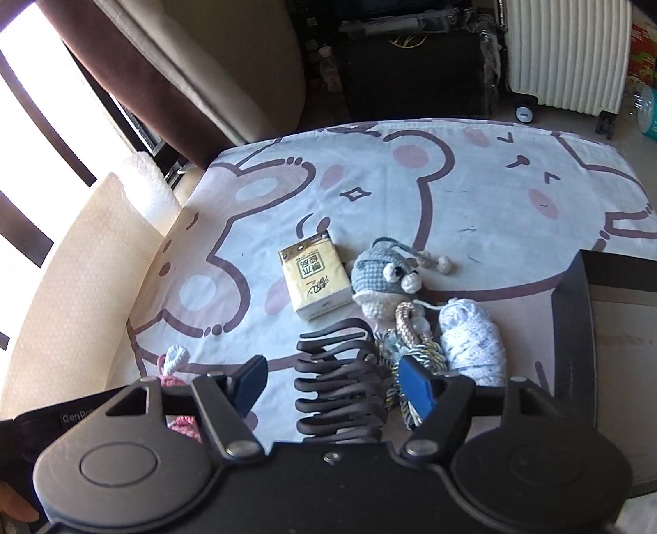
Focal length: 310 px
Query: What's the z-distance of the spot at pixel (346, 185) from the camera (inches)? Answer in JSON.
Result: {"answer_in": 14.3}
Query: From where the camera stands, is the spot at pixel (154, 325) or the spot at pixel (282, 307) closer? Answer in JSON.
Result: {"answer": "spot at pixel (282, 307)"}
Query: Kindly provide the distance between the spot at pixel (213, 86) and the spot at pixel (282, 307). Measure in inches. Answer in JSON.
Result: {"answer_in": 13.9}
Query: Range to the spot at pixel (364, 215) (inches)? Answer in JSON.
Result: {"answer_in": 12.9}
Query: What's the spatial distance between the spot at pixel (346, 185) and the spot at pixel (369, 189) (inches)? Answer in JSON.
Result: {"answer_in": 1.3}
